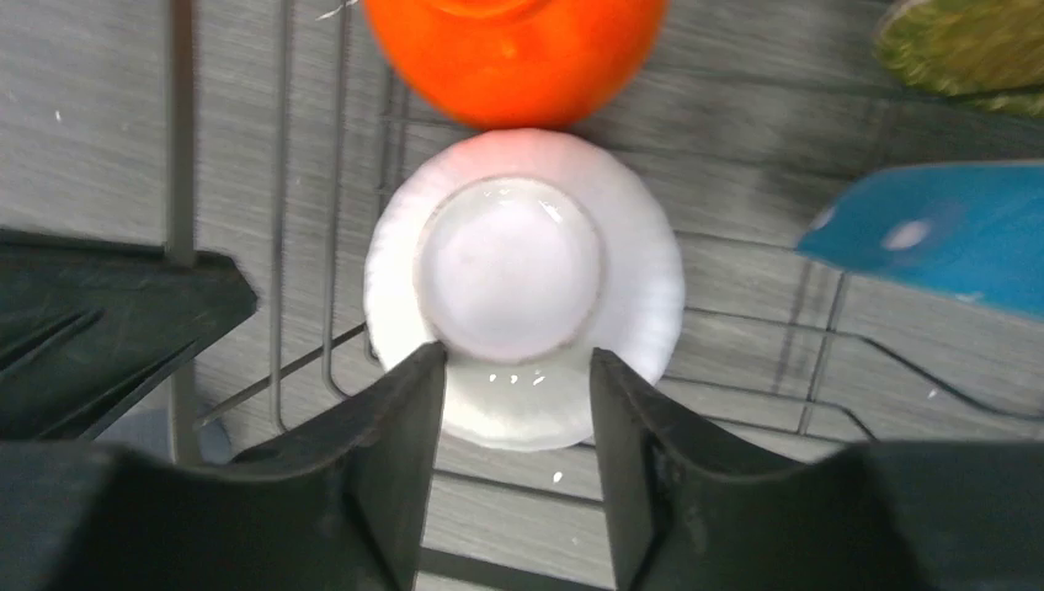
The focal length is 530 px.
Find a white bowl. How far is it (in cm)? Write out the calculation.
Pixel: (523, 259)
Endpoints: (448, 362), (637, 177)
Apparent span = sqrt((637 - 448)^2 + (362 - 177)^2) = 264 px
Real span ≈ 7.3 cm
Distance = focal length * real span / apparent span = 530 * 7.3 / 264 = 14.7 cm
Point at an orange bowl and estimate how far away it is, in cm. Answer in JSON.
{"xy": [512, 62], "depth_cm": 15.9}
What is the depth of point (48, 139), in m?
0.263
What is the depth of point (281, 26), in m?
0.235
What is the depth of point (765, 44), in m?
0.211
